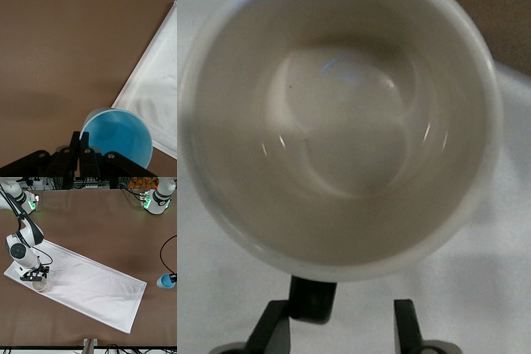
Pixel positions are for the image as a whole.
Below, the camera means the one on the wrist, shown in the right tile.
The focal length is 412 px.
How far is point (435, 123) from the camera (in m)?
0.19
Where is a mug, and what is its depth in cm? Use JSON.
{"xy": [340, 117], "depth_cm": 19.9}
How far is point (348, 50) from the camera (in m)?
0.19
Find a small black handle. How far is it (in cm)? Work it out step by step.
Location: (312, 301)
Endpoints: (289, 297), (332, 304)
Apparent span = sqrt((332 - 289)^2 + (304 - 297)^2) = 44 px
Physical span ≈ 1.6 cm
Distance = focal length * physical span / apparent span = 412 * 1.6 / 44 = 15.0 cm
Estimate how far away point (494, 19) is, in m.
0.20
